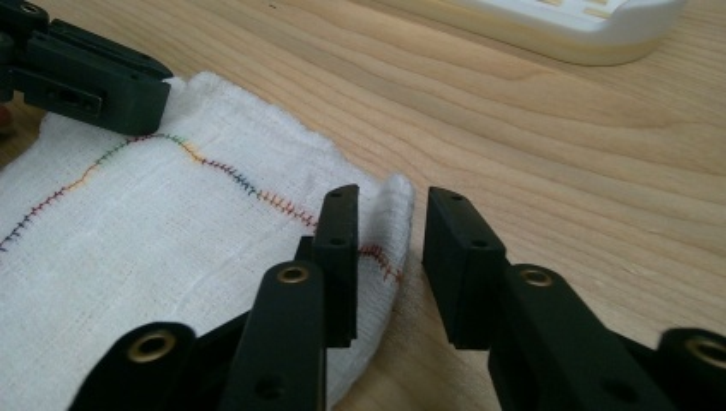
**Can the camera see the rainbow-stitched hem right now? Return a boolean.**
True

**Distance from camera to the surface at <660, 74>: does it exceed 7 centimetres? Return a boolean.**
True

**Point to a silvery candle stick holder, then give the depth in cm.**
The camera can't see the silvery candle stick holder from here.

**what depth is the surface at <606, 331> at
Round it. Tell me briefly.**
The camera is separated from the surface at <606, 331> by 6 centimetres.

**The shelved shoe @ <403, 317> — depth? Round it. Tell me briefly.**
I can't tell, because I don't see any shelved shoe.

